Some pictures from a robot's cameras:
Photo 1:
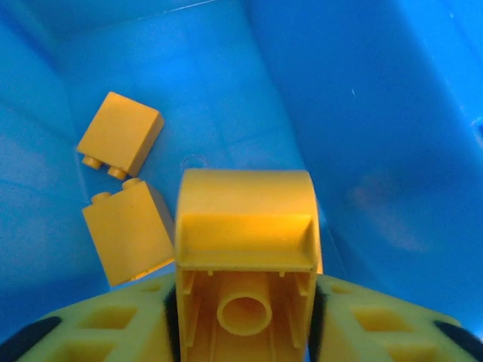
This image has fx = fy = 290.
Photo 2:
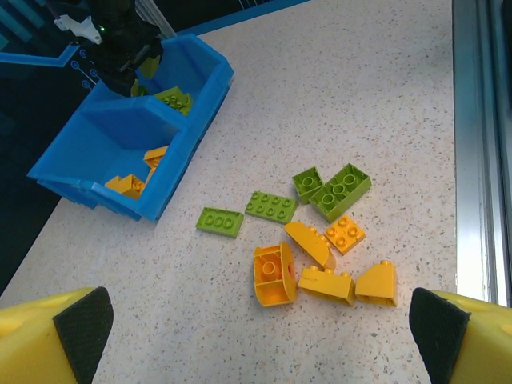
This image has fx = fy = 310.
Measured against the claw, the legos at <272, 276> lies right.
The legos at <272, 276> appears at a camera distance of 0.307 m.
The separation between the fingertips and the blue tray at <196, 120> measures 0.442 m.
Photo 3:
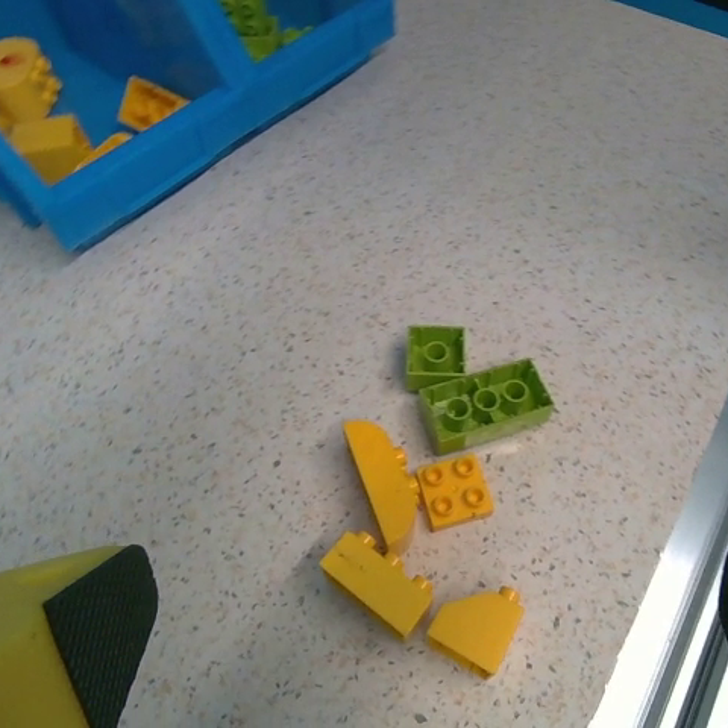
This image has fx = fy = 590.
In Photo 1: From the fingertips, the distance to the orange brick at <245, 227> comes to 0.033 m.
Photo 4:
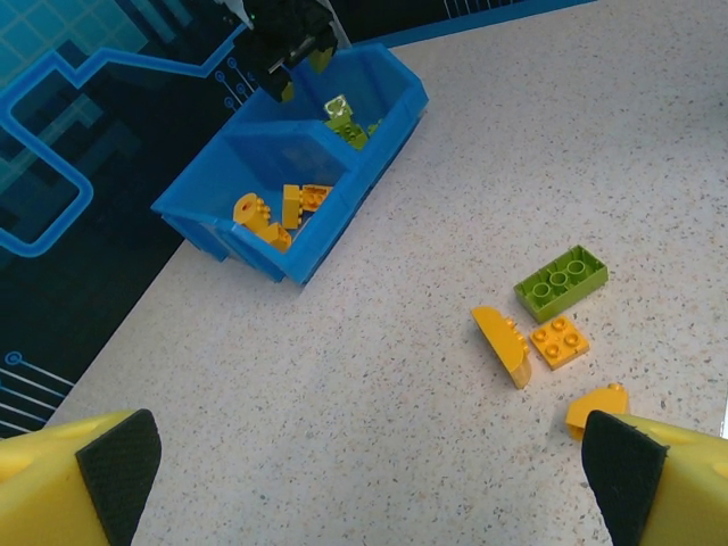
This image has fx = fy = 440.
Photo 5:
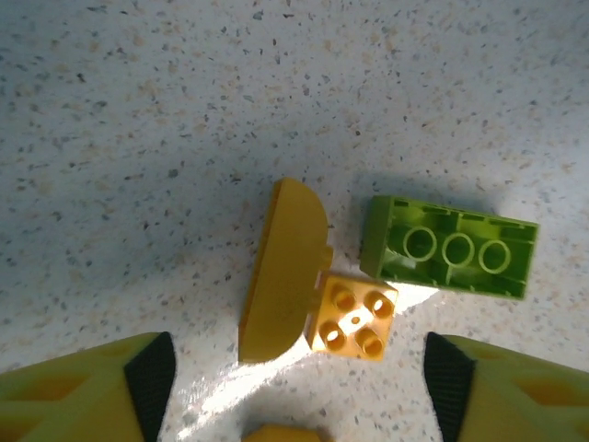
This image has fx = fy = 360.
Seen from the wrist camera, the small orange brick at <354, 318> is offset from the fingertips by 0.022 m to the right.
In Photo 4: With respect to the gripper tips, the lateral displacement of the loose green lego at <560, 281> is 0.152 m to the right.
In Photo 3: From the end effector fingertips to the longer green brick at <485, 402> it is 0.224 m.
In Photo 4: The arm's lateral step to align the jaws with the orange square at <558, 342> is 0.140 m to the right.
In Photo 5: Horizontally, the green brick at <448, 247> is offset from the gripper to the right.
